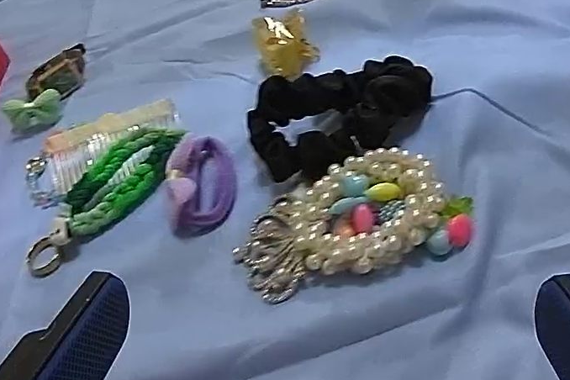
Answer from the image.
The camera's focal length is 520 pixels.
Prompt: If the wrist camera were rolled a half turn about its viewing axis before the shot, which side of the green braided keychain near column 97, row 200 would the black scrunchie appear on, left or right?
Response: left

Prompt: To widen the gap between the black scrunchie and the green braided keychain by nudging only the green braided keychain, which side of the green braided keychain do you touch, left or right, in the camera's view?
Response: right

Prompt: In a NumPy image array indexed as img[row, col] with row 0 at the top, is the row index of the green braided keychain smaller than that of the black scrunchie?
Response: no

